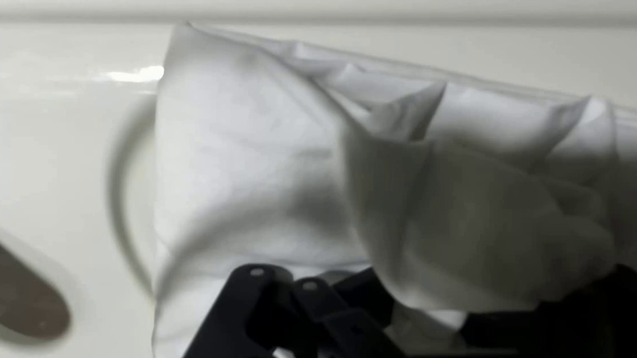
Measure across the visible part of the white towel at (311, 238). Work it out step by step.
Actual size: about 14.4 cm
Edges: (156, 213), (584, 283)
Apparent size = sqrt((584 - 156)^2 + (283 - 213)^2) = 434 px
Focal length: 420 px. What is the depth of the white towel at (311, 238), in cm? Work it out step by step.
Depth = focal length * actual size / apparent size = 420 * 14.4 / 434 = 13.9 cm
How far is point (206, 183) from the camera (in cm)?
14.9
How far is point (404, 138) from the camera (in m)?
0.145
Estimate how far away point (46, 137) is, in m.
0.146
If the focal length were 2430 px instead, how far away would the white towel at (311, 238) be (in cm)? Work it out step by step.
Depth = focal length * actual size / apparent size = 2430 * 14.4 / 434 = 80.6 cm
